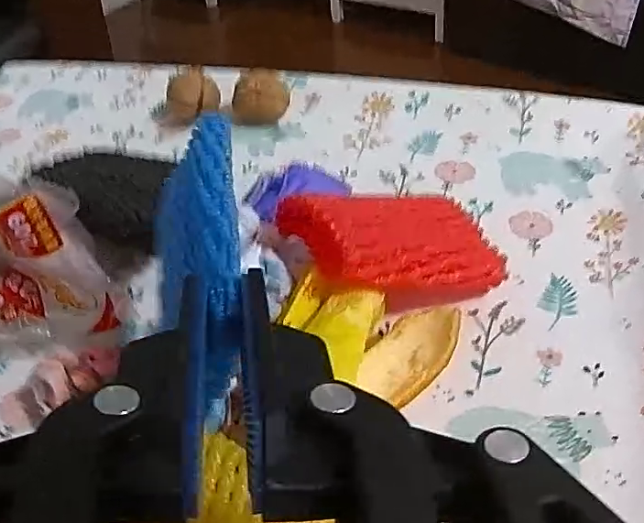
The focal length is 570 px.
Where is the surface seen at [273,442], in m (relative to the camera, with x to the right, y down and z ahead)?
(-0.006, 0.027, 0.081)

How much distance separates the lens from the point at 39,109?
0.38 metres

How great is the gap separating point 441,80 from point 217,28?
79.5cm

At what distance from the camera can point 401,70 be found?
141.3 centimetres

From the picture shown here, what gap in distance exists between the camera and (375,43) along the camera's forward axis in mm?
1531

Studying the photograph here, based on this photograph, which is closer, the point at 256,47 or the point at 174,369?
the point at 174,369

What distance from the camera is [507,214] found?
0.28 meters

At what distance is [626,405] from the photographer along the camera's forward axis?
0.20 metres

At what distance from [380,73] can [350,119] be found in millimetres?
1134

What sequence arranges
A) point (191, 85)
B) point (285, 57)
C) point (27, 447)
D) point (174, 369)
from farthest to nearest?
point (285, 57) > point (191, 85) > point (174, 369) > point (27, 447)

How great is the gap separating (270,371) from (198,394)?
1.2cm

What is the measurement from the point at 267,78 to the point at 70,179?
0.14 metres

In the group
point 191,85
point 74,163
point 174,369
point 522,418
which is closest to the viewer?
point 174,369

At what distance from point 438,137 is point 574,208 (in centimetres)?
9.6

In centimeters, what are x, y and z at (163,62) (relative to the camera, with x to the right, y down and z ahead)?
(-46.5, -58.6, 155.5)

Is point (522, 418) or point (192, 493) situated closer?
point (192, 493)

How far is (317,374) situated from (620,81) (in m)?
1.39

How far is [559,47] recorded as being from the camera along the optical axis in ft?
4.07

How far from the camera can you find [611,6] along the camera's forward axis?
105.8 centimetres

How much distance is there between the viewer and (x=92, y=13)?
3.530ft

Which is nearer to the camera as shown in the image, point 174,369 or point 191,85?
point 174,369

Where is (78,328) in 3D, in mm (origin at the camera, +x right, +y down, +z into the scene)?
(-89, 28, 197)

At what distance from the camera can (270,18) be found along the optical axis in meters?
1.72
